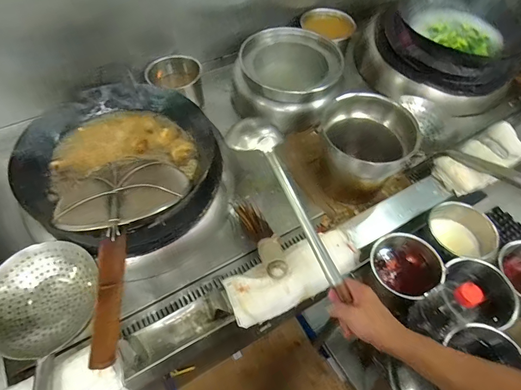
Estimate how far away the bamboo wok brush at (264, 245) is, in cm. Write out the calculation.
Edge pixels: (242, 202), (284, 276)
Real size across the line of sight ~ 21.2 cm
Size in the image = sqrt((284 - 242)**2 + (276 - 202)**2) = 85 px
Focal length ~ 350 px
Depth = focal length * real size / size in the image = 350 * 21.2 / 85 = 87.3 cm
